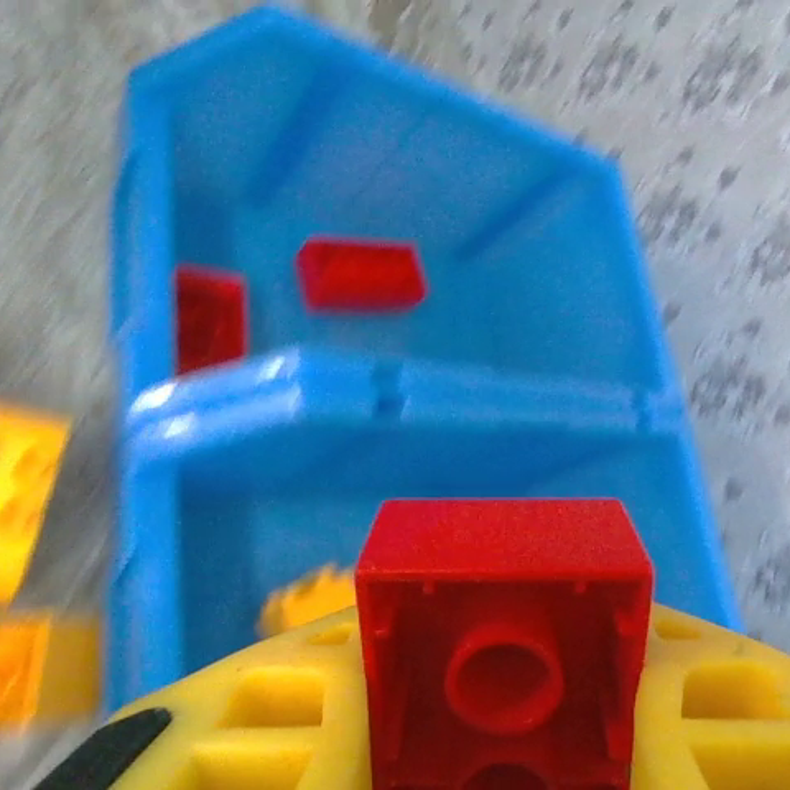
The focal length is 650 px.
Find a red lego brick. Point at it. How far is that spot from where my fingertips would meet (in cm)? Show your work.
Where the fingertips would meet: pixel (499, 639), depth ≈ 9.3 cm
Red lego brick: pixel (502, 608), depth ≈ 6.3 cm
Ahead = object depth − fingertip depth = 6.3 − 9.3 = -3.0 cm
Right of the fingertips ≈ 0.0 cm
Down from the fingertips ≈ -1.4 cm
Total distance = √(ahead² + right² + down²) = √((-3.0)² + 0.0² + (-1.4)²) = 3.3 cm
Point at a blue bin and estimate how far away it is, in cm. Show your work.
Position in the image: (272, 135)
Edge pixels: (121, 366), (653, 298)
Apparent size = √((653 − 121)² + (366 − 298)²) = 536 px
Physical size ≈ 24.4 cm
Distance = focal length × physical size / apparent size = 650 × 24.4 / 536 = 29.6 cm
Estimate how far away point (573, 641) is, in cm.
6.6
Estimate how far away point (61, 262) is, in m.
0.27
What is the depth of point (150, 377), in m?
0.22
